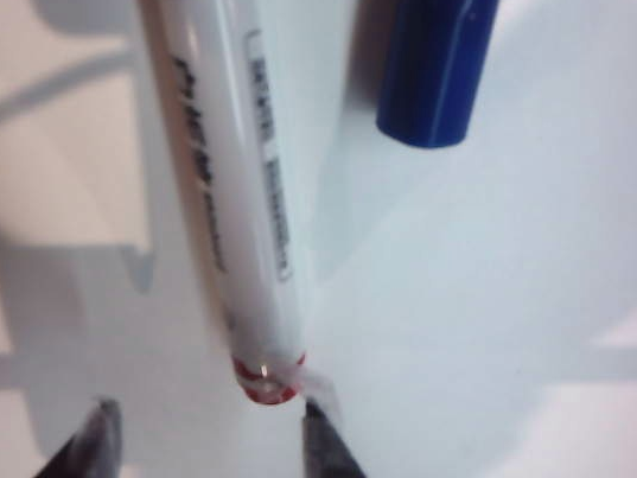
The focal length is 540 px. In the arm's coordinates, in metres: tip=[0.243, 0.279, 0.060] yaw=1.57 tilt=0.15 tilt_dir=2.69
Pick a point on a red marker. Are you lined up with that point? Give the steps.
Red marker: pixel (227, 145)
Where the gripper would land: (217, 334)
Offset right in the picture: about 0.003 m
Offset up in the picture: about 0.043 m
Picture right, in the arm's axes = (cos(yaw), sin(yaw)) = (cos(1.57), sin(1.57)) = (0.001, 1.000)
Picture up, in the arm's axes = (-sin(yaw), cos(yaw)) = (-1.000, 0.001)
Move = offset right * picture right + offset up * picture up = 0.003 * (0.001, 1.000) + 0.043 * (-1.000, 0.001) = (-0.043, 0.003) m
New position = tip + move = (0.243, 0.279) + (-0.043, 0.003) = (0.200, 0.282) m
Distance to move = sqrt((-0.043)^2 + 0.003^2) = 0.043 m
Lined up (within 0.02 m)? 0.043 >= 0.02, so no
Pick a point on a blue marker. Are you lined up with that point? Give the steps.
Blue marker: pixel (445, 27)
Where the gripper would land: (217, 334)
Offset right in the picture: about 0.037 m
Offset up in the picture: about 0.062 m
Picture right, in the arm's axes = (cos(yaw), sin(yaw)) = (cos(1.57), sin(1.57)) = (0.001, 1.000)
Picture up, in the arm's axes = (-sin(yaw), cos(yaw)) = (-1.000, 0.001)
Move = offset right * picture right + offset up * picture up = 0.037 * (0.001, 1.000) + 0.062 * (-1.000, 0.001) = (-0.062, 0.037) m
New position = tip + move = (0.243, 0.279) + (-0.062, 0.037) = (0.181, 0.316) m
Distance to move = sqrt((-0.062)^2 + 0.037^2) = 0.072 m
Lined up (within 0.02 m)? 0.072 >= 0.02, so no
